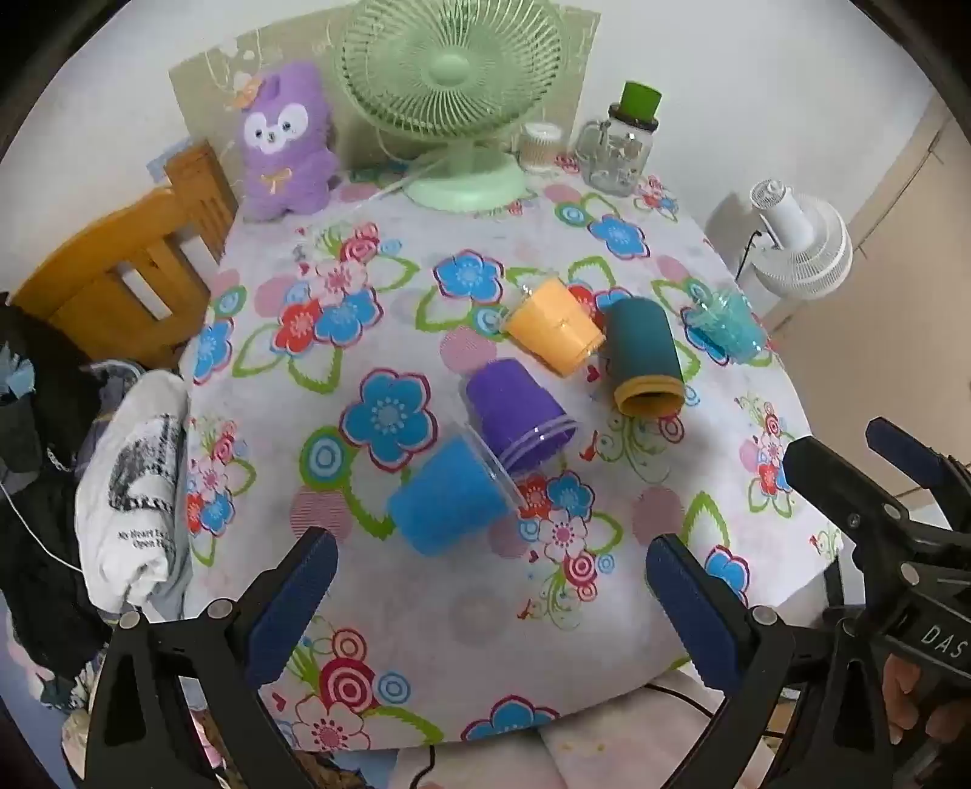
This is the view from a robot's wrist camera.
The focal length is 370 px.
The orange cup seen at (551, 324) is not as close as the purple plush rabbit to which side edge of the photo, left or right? left
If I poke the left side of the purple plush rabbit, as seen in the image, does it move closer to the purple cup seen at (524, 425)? yes
